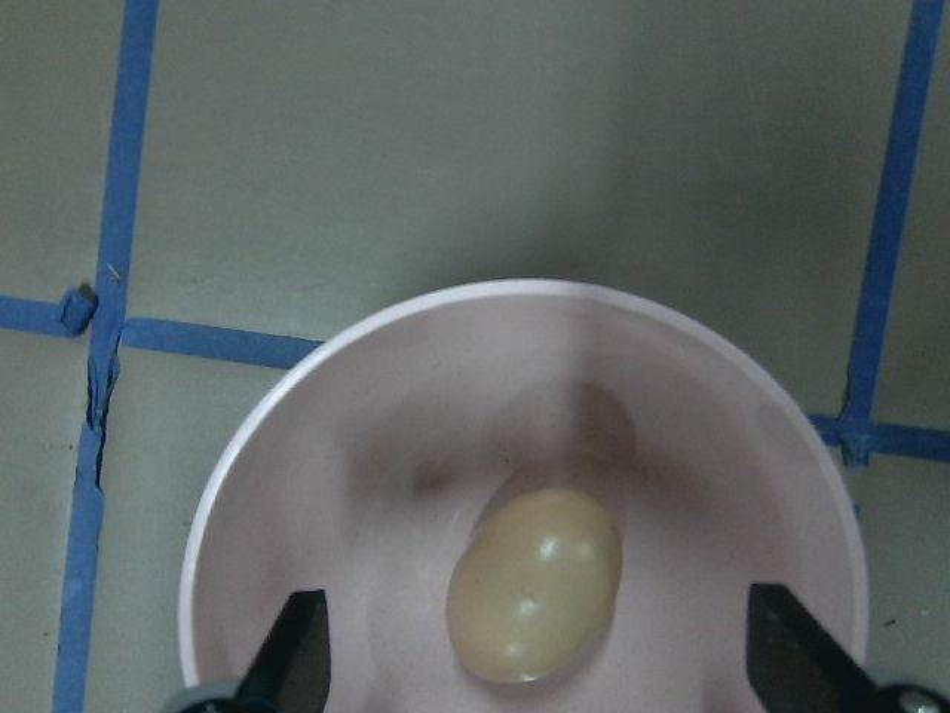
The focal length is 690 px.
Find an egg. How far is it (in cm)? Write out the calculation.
Location: (536, 578)
Opposite edges: (458, 661), (607, 511)
Apparent size = sqrt((607 - 458)^2 + (661 - 511)^2) = 211 px
Physical size: about 5.8 cm
Distance = focal length * physical size / apparent size = 690 * 5.8 / 211 = 19.0 cm
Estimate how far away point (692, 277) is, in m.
0.214
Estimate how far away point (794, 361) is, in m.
0.216
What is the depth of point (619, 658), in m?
0.205
